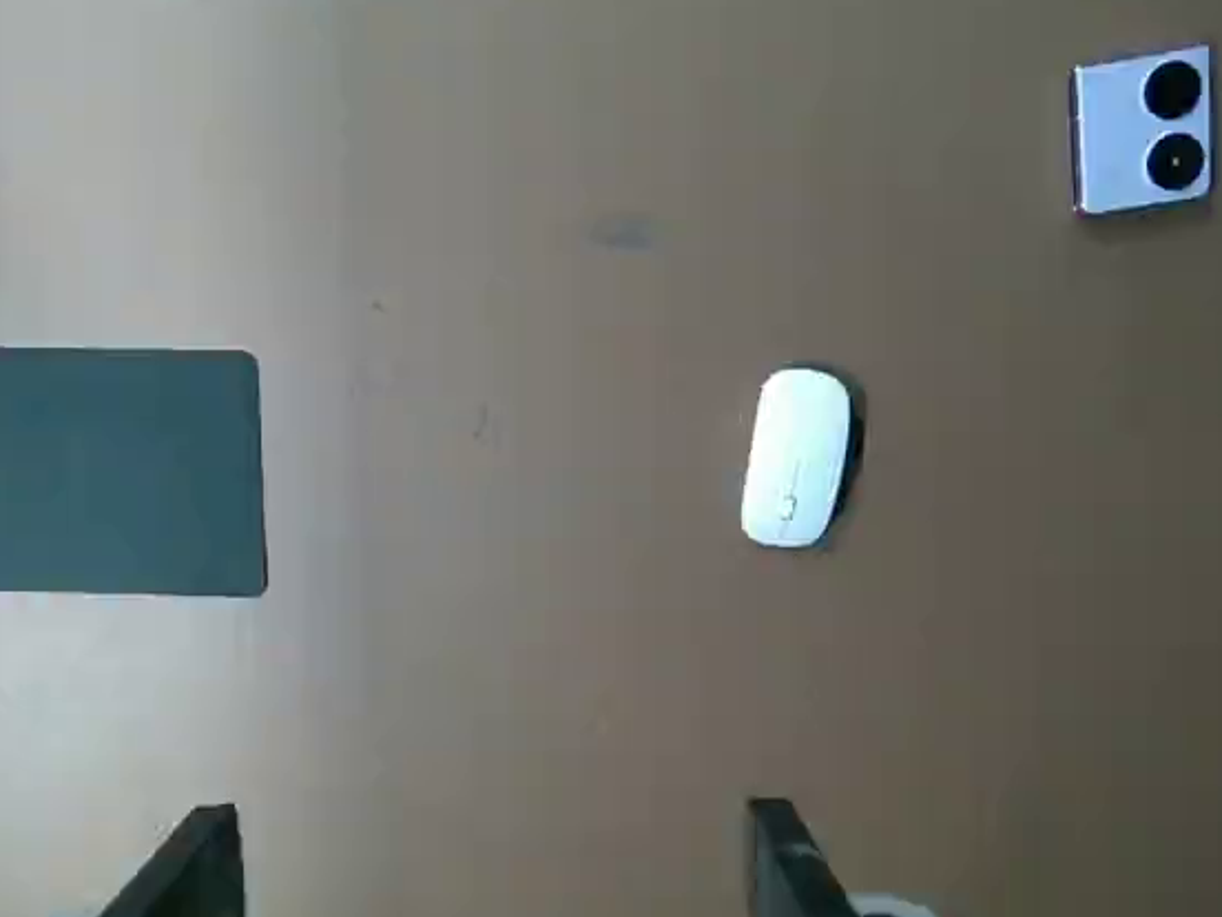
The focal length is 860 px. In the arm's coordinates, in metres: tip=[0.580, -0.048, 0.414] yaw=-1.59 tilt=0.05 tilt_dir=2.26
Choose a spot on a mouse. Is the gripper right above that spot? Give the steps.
Mouse: at (798, 455)
Where the gripper would land: (559, 498)
Offset right in the picture ≈ 0.147 m
Offset up in the picture ≈ 0.029 m
Picture right, in the arm's axes = (cos(yaw), sin(yaw)) = (cos(-1.59), sin(-1.59)) = (-0.019, -1.000)
Picture up, in the arm's axes = (-sin(yaw), cos(yaw)) = (1.000, -0.019)
Move = offset right × picture right + offset up × picture up = 0.147 × (-0.019, -1.000) + 0.029 × (1.000, -0.019) = (0.026, -0.148) m
New position = tip + move = (0.580, -0.048) + (0.026, -0.148) = (0.606, -0.196) m
Length of the move = √(0.026² + (-0.148)²) = 0.150 m
Lined up (within 0.02 m)? 0.150 ≥ 0.02, so no
